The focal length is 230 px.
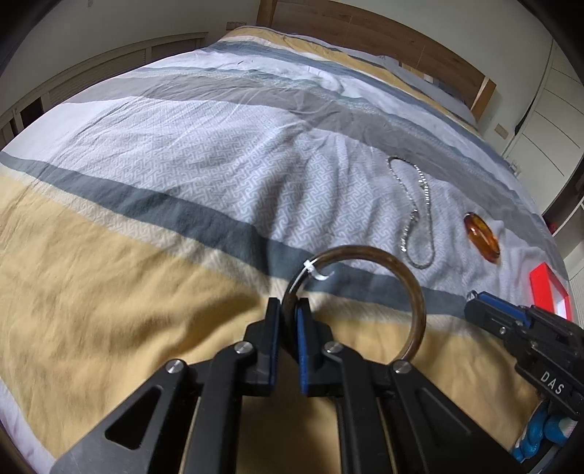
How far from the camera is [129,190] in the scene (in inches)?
5.27

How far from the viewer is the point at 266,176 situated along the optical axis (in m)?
0.16

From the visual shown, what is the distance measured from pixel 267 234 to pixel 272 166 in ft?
0.23

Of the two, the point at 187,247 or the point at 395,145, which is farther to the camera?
the point at 395,145

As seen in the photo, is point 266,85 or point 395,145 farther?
point 266,85

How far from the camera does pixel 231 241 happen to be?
0.13m

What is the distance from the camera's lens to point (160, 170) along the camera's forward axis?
0.15m

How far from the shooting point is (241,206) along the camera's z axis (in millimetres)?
139

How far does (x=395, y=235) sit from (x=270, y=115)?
0.19 m

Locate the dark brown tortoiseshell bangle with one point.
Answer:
(414,291)

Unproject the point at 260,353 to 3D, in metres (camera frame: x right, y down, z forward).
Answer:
(-0.011, 0.040, 0.076)

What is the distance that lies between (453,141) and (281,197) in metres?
0.63

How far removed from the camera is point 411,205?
0.20 meters

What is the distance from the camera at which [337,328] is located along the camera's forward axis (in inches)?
4.46

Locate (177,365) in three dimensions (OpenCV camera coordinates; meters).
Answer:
(-0.039, 0.042, 0.064)

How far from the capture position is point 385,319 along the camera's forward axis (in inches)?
4.86

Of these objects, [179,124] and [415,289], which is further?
[179,124]

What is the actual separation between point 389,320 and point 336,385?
76 mm
